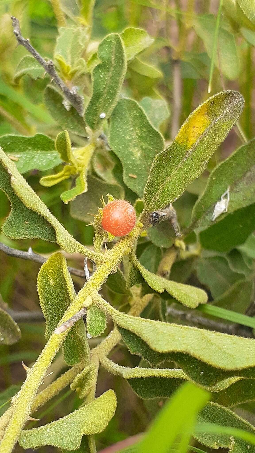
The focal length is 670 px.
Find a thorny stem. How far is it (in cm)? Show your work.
Position in the image: (49, 69)
Edges: (11, 16), (83, 112)
Span in pixels = √((83 - 11)² + (112 - 16)²) = 120 px
Actual span ≈ 3.8 cm
Depth = focal length · actual span / span in pixels = 670 · 3.8 / 120 = 21.2 cm
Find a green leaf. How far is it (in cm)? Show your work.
Position in the image: (191, 149)
Edges: (146, 210), (236, 92)
Span in pixels = √((236 - 146)² + (210 - 92)²) = 148 px
Actual span ≈ 4.2 cm
Depth = focal length · actual span / span in pixels = 670 · 4.2 / 148 = 19.0 cm
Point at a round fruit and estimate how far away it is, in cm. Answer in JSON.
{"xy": [118, 217], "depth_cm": 17.4}
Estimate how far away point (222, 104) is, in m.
0.186
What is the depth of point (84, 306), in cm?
16.5
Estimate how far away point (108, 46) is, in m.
0.210
